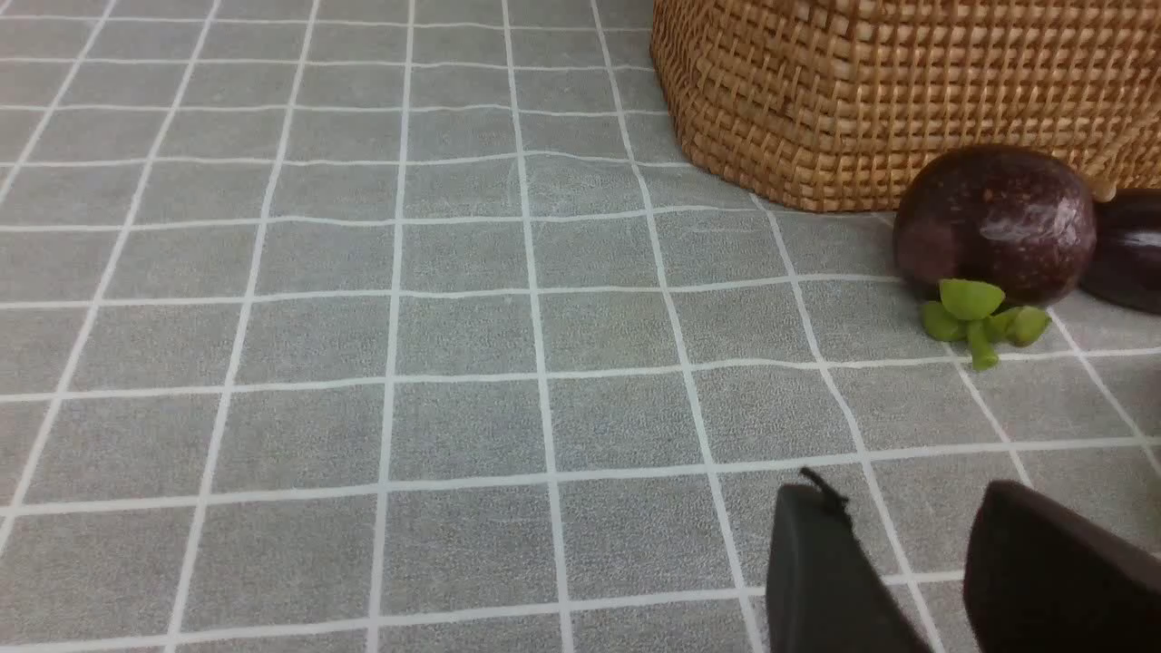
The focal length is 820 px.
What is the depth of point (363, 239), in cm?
29.7
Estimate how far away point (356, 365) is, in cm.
25.5
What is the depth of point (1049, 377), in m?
0.280
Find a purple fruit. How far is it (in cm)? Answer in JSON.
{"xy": [993, 222], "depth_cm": 25.5}
